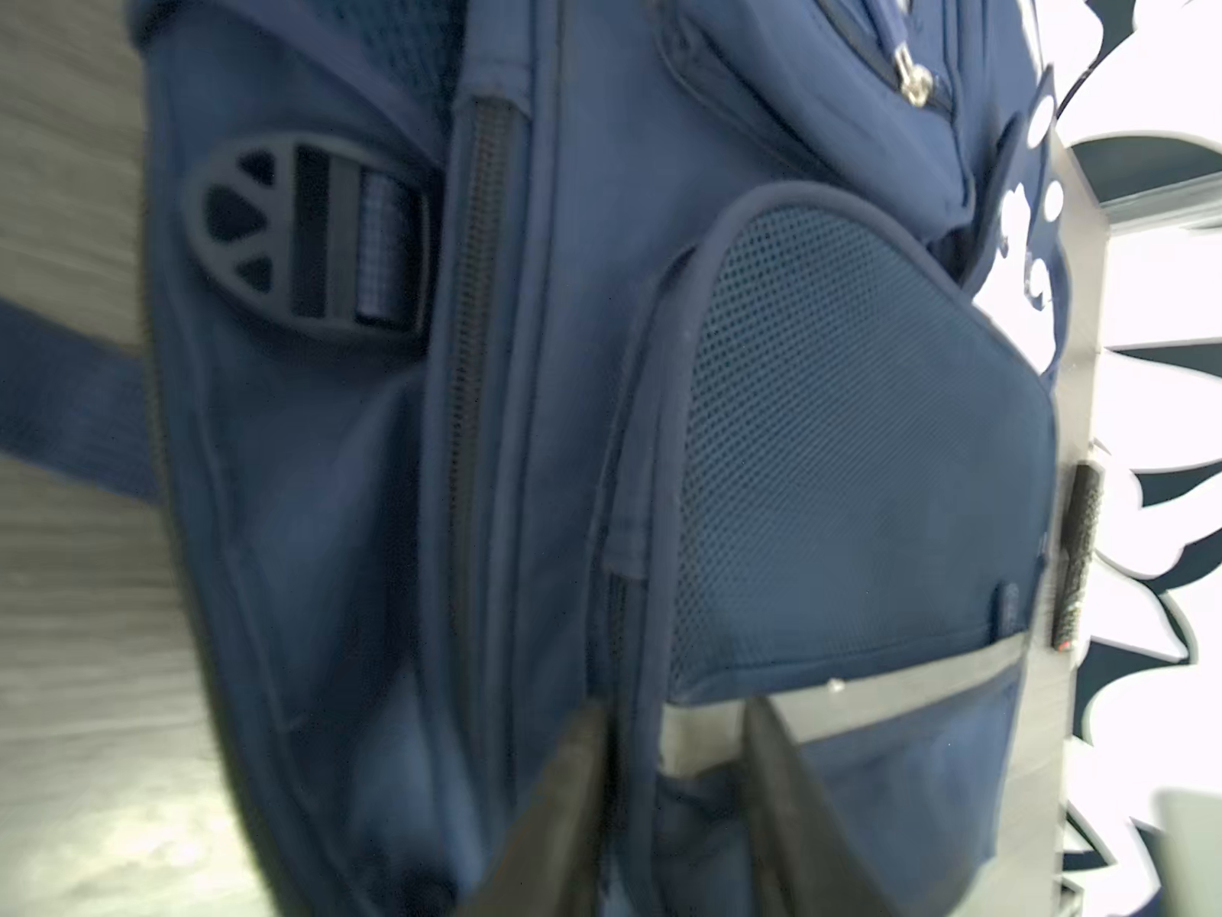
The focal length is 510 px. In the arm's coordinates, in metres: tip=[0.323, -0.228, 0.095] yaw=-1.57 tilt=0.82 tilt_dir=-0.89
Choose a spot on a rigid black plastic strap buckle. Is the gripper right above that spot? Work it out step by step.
Rigid black plastic strap buckle: at (308, 215)
Where the gripper would land: (660, 739)
Offset right in the picture ≈ -0.050 m
Offset up in the picture ≈ 0.090 m
Picture right, in the arm's axes = (cos(yaw), sin(yaw)) = (cos(-1.57), sin(-1.57)) = (0.001, -1.000)
Picture up, in the arm's axes = (-sin(yaw), cos(yaw)) = (1.000, 0.001)
Move = offset right × picture right + offset up × picture up = -0.050 × (0.001, -1.000) + 0.090 × (1.000, 0.001) = (0.090, 0.050) m
Goal = tip + move = (0.323, -0.228) + (0.090, 0.050) = (0.413, -0.178) m
Length of the move = √(0.090² + 0.050²) = 0.103 m
Lined up (within 0.02 m)? 0.103 ≥ 0.02, so no
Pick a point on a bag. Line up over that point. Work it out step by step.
Bag: at (609, 297)
Where the gripper would land: (660, 739)
Offset right in the picture ≈ -0.006 m
Offset up in the picture ≈ 0.077 m
Picture right, in the arm's axes = (cos(yaw), sin(yaw)) = (cos(-1.57), sin(-1.57)) = (0.001, -1.000)
Picture up, in the arm's axes = (-sin(yaw), cos(yaw)) = (1.000, 0.001)
Move = offset right × picture right + offset up × picture up = -0.006 × (0.001, -1.000) + 0.077 × (1.000, 0.001) = (0.077, 0.006) m
Goal = tip + move = (0.323, -0.228) + (0.077, 0.006) = (0.400, -0.222) m
Length of the move = √(0.077² + 0.006²) = 0.077 m
Lined up already (within 0.02 m)? 0.077 ≥ 0.02, so no
